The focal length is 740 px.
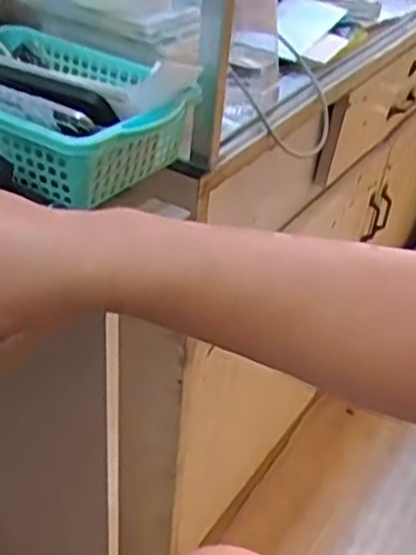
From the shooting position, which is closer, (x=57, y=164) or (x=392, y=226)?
(x=57, y=164)

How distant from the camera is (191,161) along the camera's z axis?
0.70 metres

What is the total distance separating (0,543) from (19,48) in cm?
66.3

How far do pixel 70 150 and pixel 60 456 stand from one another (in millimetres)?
499

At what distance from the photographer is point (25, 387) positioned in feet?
2.91

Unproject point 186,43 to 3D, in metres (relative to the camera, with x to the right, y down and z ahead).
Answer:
(-0.019, -0.204, 0.669)

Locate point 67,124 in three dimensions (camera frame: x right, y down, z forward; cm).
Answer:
(-10.4, -11.2, 55.7)

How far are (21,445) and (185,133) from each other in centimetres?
47.3

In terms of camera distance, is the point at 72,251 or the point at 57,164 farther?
the point at 57,164

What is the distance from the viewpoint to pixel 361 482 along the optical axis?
126.7cm

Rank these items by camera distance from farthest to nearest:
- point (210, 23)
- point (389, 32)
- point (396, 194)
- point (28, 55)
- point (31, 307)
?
point (396, 194)
point (389, 32)
point (28, 55)
point (210, 23)
point (31, 307)

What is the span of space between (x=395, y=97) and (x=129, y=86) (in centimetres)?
63.5

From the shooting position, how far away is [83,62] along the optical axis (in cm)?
69.5

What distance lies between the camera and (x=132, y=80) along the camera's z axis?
2.193 feet

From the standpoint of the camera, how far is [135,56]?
70.2 centimetres

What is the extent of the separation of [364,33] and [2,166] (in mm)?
680

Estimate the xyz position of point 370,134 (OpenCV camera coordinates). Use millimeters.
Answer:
(237, -207, 1106)

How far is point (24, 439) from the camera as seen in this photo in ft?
3.03

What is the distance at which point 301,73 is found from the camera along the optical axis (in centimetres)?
89.2

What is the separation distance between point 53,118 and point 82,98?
0.160 feet

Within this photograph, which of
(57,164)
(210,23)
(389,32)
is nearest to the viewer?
(57,164)

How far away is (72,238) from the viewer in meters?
0.38

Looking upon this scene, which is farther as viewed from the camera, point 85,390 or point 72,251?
point 85,390
